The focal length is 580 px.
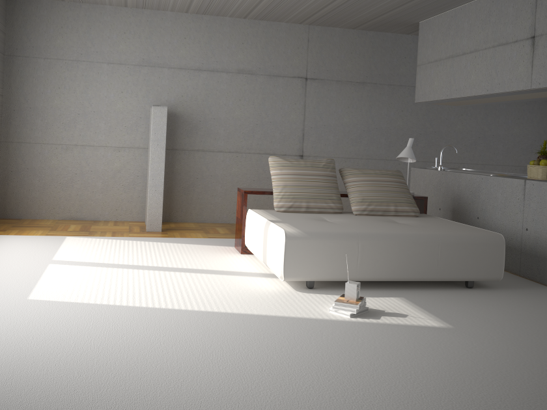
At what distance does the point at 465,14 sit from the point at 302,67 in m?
2.62

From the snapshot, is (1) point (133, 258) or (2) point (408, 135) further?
(2) point (408, 135)

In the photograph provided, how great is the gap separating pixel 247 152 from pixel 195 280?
395 cm

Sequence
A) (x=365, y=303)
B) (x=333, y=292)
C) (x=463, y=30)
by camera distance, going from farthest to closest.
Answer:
(x=463, y=30) > (x=333, y=292) > (x=365, y=303)

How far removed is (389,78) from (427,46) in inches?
47.9

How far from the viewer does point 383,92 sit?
30.4ft

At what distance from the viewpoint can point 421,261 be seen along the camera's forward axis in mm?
5274

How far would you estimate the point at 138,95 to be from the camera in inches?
328

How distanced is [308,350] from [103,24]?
6.28 meters

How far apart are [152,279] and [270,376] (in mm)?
2222

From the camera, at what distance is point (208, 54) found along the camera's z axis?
27.9 ft

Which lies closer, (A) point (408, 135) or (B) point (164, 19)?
(B) point (164, 19)

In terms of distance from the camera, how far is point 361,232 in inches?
204

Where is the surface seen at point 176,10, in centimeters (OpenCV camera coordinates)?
(-142, -285, 818)

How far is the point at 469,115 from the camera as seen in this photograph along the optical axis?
381 inches

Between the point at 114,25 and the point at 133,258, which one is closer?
the point at 133,258

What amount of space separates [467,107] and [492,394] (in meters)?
7.30

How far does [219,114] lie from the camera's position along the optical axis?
8.65m

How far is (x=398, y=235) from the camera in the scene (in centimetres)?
522

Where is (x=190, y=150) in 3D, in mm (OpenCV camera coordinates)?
(-1253, -820, 8613)

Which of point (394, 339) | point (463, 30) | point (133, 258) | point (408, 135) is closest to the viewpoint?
point (394, 339)

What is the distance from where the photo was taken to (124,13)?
320 inches

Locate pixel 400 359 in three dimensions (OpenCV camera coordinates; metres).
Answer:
(0.76, 0.92, 3.58)
